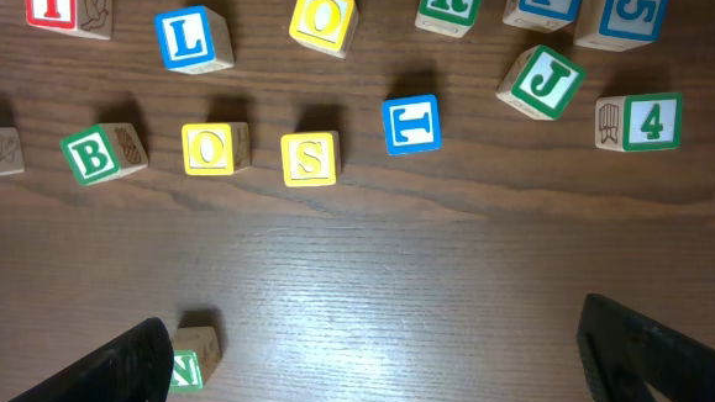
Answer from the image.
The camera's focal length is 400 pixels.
Who's farther from the camera here, point 560,63 or point 387,336?
point 387,336
the depth at point 495,353 in cm?
approx. 27.9cm
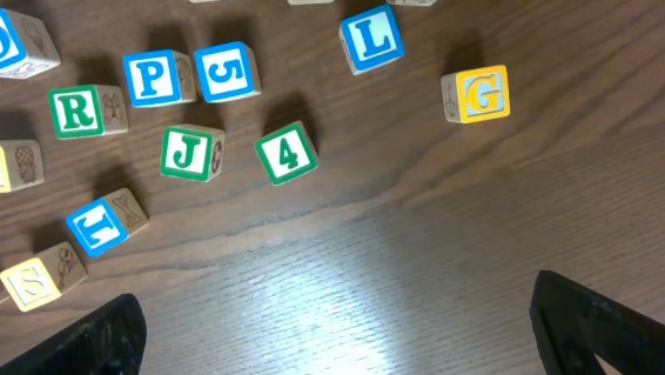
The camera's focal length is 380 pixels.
the depth at point 125,260 in cm?
approx. 27.2cm
